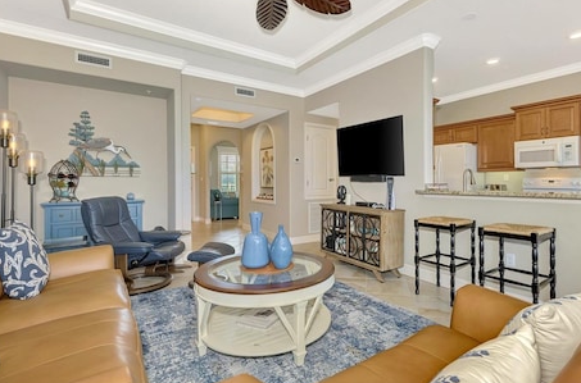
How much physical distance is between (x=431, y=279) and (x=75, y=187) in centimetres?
478

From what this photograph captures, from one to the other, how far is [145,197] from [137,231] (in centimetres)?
126

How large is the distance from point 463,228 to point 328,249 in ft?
6.13

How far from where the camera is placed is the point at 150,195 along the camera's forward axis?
5.03 meters

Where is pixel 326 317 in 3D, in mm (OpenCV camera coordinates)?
(295, 973, 2458)

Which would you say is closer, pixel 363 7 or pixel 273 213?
pixel 363 7

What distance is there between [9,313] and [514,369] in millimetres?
2252

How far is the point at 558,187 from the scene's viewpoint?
409 centimetres

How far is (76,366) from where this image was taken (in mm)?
1274

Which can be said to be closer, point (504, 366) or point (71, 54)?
point (504, 366)

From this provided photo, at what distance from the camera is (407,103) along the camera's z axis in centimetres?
357

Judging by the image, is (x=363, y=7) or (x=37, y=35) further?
(x=37, y=35)

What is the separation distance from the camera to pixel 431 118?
3468mm

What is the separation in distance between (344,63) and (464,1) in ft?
5.92

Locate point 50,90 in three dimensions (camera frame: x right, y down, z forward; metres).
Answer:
(-3.16, -1.37, 4.34)

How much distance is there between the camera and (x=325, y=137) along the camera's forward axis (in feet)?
19.6

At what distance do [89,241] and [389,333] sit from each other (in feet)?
11.0

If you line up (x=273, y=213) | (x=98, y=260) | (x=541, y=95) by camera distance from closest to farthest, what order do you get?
(x=98, y=260) → (x=541, y=95) → (x=273, y=213)

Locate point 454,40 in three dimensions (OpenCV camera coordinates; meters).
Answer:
(1.90, -1.75, 3.33)

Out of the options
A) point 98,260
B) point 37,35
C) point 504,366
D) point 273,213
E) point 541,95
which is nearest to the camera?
point 504,366

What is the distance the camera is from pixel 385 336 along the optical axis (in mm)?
2248

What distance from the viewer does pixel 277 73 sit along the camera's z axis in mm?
4748

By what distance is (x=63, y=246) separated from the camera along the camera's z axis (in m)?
4.12
